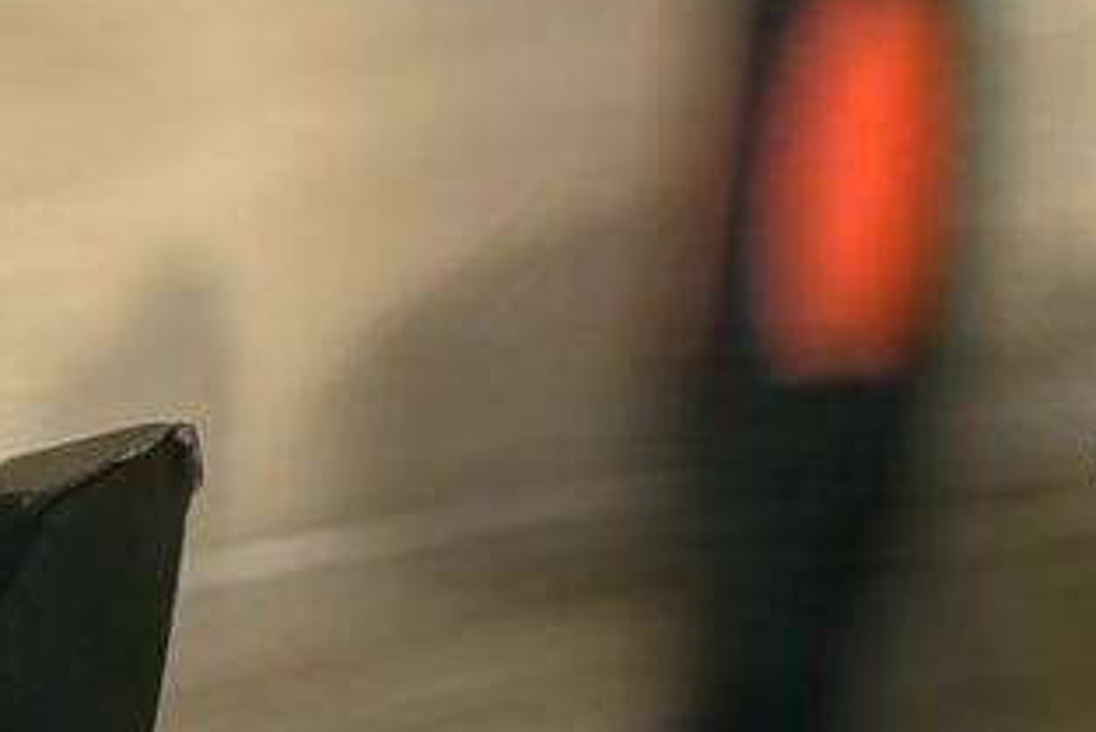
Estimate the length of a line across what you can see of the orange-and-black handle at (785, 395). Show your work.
True size ≈ 1.9 cm
Opposite edges: (678, 388), (915, 405)
Size in the image = √((915 - 678)² + (405 - 388)²) = 238 px
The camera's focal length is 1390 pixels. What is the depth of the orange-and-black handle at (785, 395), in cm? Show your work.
Depth = focal length · true size / size in the image = 1390 · 1.9 / 238 = 11.1 cm
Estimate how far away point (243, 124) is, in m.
0.134
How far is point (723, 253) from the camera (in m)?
0.112
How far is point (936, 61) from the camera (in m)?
0.113
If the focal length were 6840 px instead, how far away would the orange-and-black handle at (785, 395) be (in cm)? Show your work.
Depth = focal length · true size / size in the image = 6840 · 1.9 / 238 = 54.6 cm
